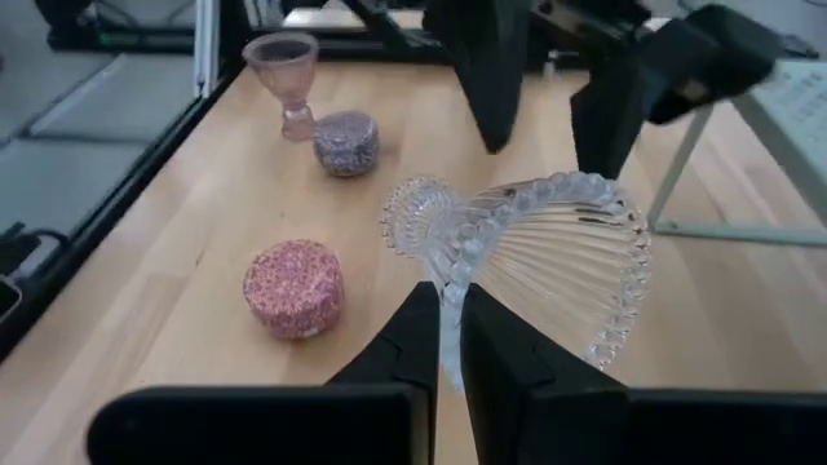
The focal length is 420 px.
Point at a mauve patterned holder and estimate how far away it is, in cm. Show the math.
Position in the image: (293, 283)
Endpoints: (253, 310), (339, 268)
Apparent span = √((339 - 253)² + (310 - 268)²) = 96 px
Real span ≈ 5.8 cm
Distance from the camera = focal length · real span / apparent span = 420 · 5.8 / 96 = 25.4 cm
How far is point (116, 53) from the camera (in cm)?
59.2
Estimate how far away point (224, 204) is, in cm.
37.4
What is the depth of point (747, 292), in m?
0.302
